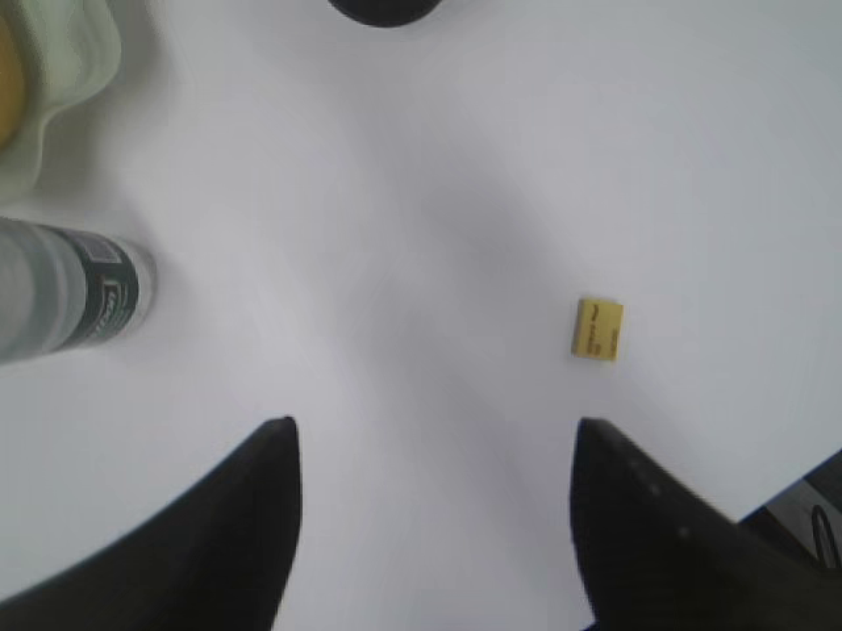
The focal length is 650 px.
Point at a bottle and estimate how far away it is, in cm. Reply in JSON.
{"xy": [74, 288], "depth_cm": 25.7}
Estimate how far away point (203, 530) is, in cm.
8.0
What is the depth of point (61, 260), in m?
0.251
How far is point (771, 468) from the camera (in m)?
0.361
